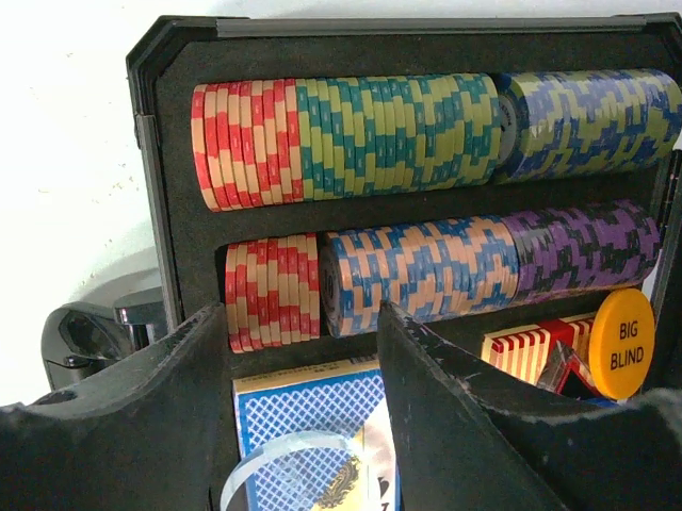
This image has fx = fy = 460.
Based on this wrist cam shot, is the case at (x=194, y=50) left of where the TCP is now? (yes/no)
Answer: Yes
Along the approach vector, what's the offset from the TCP to the case? Tell me briefly.
Answer: Around 5.1 centimeters to go.
